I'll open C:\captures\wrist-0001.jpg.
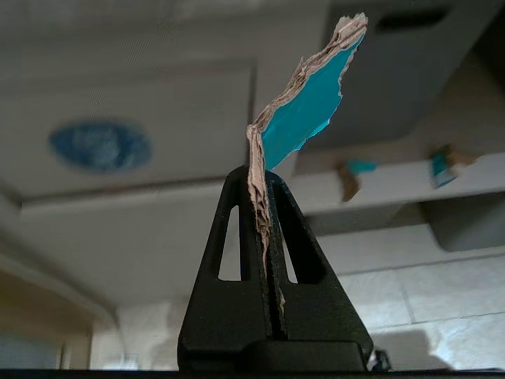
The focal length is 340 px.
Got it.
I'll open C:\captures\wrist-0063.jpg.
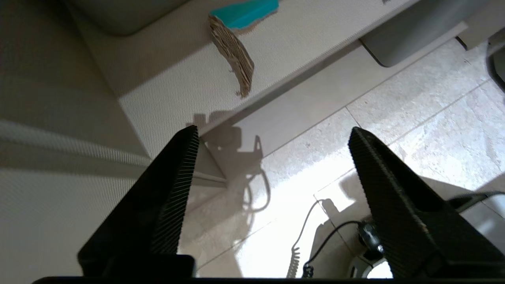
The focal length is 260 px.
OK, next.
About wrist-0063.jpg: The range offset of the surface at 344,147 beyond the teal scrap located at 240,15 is 446 mm.
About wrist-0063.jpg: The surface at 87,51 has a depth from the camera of 267 mm.
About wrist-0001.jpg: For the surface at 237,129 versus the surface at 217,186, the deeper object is the surface at 217,186.
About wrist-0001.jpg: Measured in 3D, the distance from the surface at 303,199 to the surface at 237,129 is 273 mm.
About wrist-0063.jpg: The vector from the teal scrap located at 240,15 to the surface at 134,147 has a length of 160 mm.
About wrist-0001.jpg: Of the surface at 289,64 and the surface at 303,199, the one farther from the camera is the surface at 303,199.
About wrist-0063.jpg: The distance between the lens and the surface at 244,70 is 246 mm.
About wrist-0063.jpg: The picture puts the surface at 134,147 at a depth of 234 mm.
